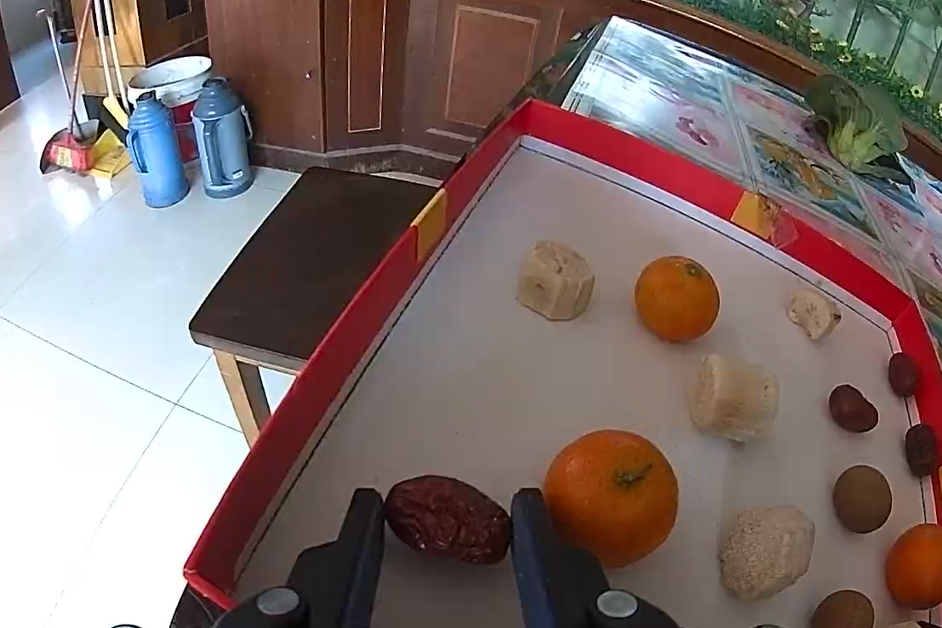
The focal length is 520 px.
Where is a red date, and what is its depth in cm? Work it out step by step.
Position in the image: (437, 514)
Endpoints: (434, 555), (462, 482)
Size in pixels = √((462 - 434)² + (555 - 482)²) = 78 px
Physical size ≈ 1.8 cm
Distance = focal length × physical size / size in pixels = 520 × 1.8 / 78 = 12.0 cm
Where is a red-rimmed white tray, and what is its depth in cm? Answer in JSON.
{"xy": [432, 376], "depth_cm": 15.9}
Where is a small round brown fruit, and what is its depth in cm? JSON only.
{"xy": [843, 618], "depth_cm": 10.8}
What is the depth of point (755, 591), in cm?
11.7
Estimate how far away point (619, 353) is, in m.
0.18
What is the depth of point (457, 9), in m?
1.13
